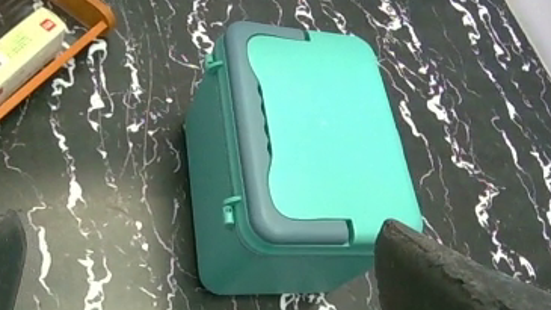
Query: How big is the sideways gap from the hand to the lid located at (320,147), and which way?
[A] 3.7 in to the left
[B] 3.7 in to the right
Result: B
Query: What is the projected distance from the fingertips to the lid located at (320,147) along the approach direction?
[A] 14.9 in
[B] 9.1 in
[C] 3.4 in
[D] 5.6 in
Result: B
